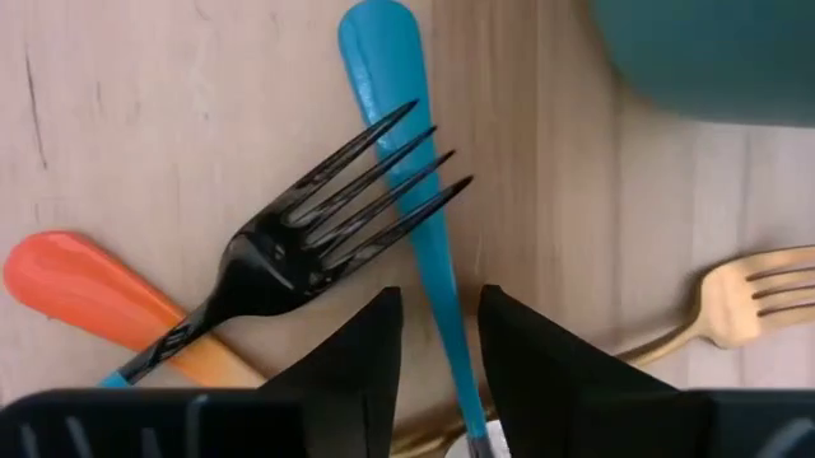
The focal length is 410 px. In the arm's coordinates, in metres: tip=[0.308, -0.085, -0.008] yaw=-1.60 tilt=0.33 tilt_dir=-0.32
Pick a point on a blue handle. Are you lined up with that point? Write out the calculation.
Blue handle: at (446, 317)
Where the gripper would land: (444, 301)
Gap right in the picture ≈ 0.000 m
Gap up in the picture ≈ -0.004 m
Picture right, in the arm's axes = (cos(yaw), sin(yaw)) = (cos(-1.60), sin(-1.60)) = (-0.029, -1.000)
Picture up, in the arm's axes = (-sin(yaw), cos(yaw)) = (1.000, -0.029)
Move = gap right × picture right + gap up × picture up = 0.000 × (-0.029, -1.000) + (-0.004) × (1.000, -0.029) = (-0.004, 0.000) m
Target = tip + move = (0.308, -0.085) + (-0.004, 0.000) = (0.304, -0.085) m
Length of the move = √((-0.004)² + 0.000²) = 0.004 m
Lined up (within 0.02 m)? 0.004 < 0.02, so yes
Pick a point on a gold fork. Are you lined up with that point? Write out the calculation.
Gold fork: at (751, 299)
Where the gripper would land: (444, 301)
Gap right in the picture ≈ 0.089 m
Gap up in the picture ≈ -0.001 m
Picture right, in the arm's axes = (cos(yaw), sin(yaw)) = (cos(-1.60), sin(-1.60)) = (-0.029, -1.000)
Picture up, in the arm's axes = (-sin(yaw), cos(yaw)) = (1.000, -0.029)
Move = gap right × picture right + gap up × picture up = 0.089 × (-0.029, -1.000) + (-0.001) × (1.000, -0.029) = (-0.004, -0.089) m
Target = tip + move = (0.308, -0.085) + (-0.004, -0.089) = (0.304, -0.174) m
Length of the move = √((-0.004)² + (-0.089)²) = 0.089 m
Lined up (within 0.02 m)? 0.089 ≥ 0.02, so no
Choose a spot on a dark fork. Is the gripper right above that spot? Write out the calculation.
Dark fork: at (265, 265)
Where the gripper would land: (444, 301)
Gap right in the picture ≈ -0.044 m
Gap up in the picture ≈ 0.011 m
Picture right, in the arm's axes = (cos(yaw), sin(yaw)) = (cos(-1.60), sin(-1.60)) = (-0.029, -1.000)
Picture up, in the arm's axes = (-sin(yaw), cos(yaw)) = (1.000, -0.029)
Move = gap right × picture right + gap up × picture up = -0.044 × (-0.029, -1.000) + 0.011 × (1.000, -0.029) = (0.012, 0.044) m
Target = tip + move = (0.308, -0.085) + (0.012, 0.044) = (0.320, -0.041) m
Length of the move = √(0.012² + 0.044²) = 0.046 m
Lined up (within 0.02 m)? 0.046 ≥ 0.02, so no
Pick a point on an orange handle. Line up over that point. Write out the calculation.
Orange handle: at (77, 299)
Where the gripper would land: (444, 301)
Gap right in the picture ≈ -0.090 m
Gap up in the picture ≈ 0.002 m
Picture right, in the arm's axes = (cos(yaw), sin(yaw)) = (cos(-1.60), sin(-1.60)) = (-0.029, -1.000)
Picture up, in the arm's axes = (-sin(yaw), cos(yaw)) = (1.000, -0.029)
Move = gap right × picture right + gap up × picture up = -0.090 × (-0.029, -1.000) + 0.002 × (1.000, -0.029) = (0.005, 0.090) m
Target = tip + move = (0.308, -0.085) + (0.005, 0.090) = (0.313, 0.005) m
Length of the move = √(0.005² + 0.090²) = 0.090 m
Already lined up (within 0.02 m)? 0.090 ≥ 0.02, so no
